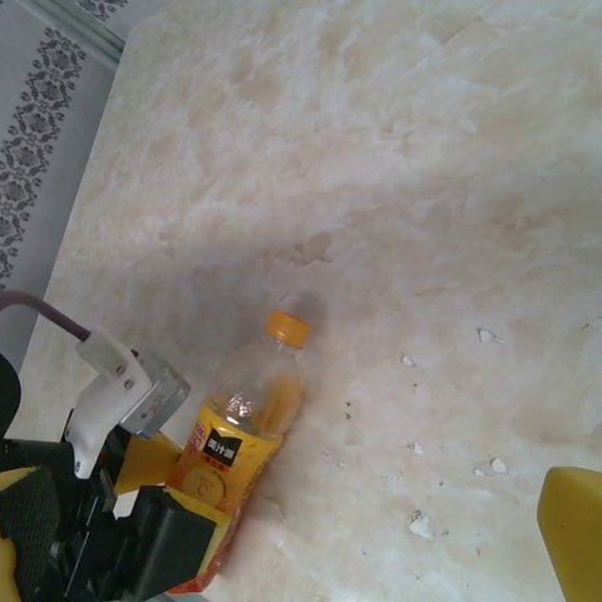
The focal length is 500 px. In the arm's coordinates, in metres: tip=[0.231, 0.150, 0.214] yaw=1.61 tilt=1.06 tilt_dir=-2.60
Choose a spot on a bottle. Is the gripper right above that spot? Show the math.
Bottle: at (251, 404)
Going straight down, the gripper lands at: (570, 508)
Gap right in the image ≈ -0.168 m
Gap up in the image ≈ 0.069 m
Image right, in the arm's axes = (cos(yaw), sin(yaw)) = (cos(1.61), sin(1.61)) = (-0.039, 0.999)
Image up, in the arm's axes = (-sin(yaw), cos(yaw)) = (-0.999, -0.039)
Move = gap right · image right + gap up · image up = -0.168 · (-0.039, 0.999) + 0.069 · (-0.999, -0.039) = (-0.062, -0.171) m
Goal = tip + move = (0.231, 0.150) + (-0.062, -0.171) = (0.169, -0.021) m
Length of the move = √((-0.062)² + (-0.171)²) = 0.182 m
Lined up (within 0.02 m)? 0.182 ≥ 0.02, so no
